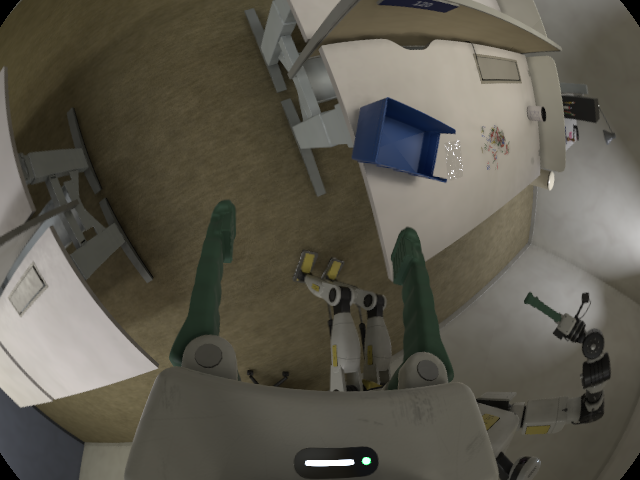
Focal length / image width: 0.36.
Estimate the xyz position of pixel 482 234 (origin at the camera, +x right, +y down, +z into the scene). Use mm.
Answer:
(1737, -59, 2056)

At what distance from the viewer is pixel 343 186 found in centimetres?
137.9

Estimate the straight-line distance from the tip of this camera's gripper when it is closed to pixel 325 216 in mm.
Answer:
1243

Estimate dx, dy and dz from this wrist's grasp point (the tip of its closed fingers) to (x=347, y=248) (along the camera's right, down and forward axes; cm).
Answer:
(18.6, 6.4, 136.9)

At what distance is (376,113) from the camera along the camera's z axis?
445 millimetres

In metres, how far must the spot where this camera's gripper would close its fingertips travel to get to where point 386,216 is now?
0.526

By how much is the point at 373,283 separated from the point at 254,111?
1.438 meters

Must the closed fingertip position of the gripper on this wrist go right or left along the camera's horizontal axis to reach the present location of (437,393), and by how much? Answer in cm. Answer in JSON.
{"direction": "right", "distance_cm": 3.6}

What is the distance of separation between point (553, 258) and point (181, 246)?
438.6cm

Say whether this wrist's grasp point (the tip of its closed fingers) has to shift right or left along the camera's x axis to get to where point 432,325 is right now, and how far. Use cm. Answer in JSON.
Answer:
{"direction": "right", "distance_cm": 5.3}

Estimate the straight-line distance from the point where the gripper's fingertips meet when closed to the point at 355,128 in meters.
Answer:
0.463

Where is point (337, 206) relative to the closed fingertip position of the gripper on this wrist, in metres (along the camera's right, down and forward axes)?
(0.110, -0.199, 1.237)

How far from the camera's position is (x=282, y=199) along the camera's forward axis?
1.289 meters

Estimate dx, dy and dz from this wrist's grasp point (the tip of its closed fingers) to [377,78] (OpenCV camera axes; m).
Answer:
(0.155, -0.423, 0.324)

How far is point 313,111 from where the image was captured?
794mm

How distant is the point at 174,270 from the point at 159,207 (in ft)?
1.297

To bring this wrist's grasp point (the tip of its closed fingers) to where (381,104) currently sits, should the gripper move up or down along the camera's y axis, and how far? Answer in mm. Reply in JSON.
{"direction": "up", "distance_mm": 282}

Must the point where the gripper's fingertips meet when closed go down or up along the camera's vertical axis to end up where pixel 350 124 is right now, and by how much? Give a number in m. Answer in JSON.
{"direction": "up", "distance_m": 0.283}

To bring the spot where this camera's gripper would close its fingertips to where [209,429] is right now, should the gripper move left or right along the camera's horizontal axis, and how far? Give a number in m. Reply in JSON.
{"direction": "left", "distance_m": 0.023}

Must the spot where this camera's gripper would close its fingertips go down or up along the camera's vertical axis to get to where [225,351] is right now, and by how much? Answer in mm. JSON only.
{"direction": "down", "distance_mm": 43}
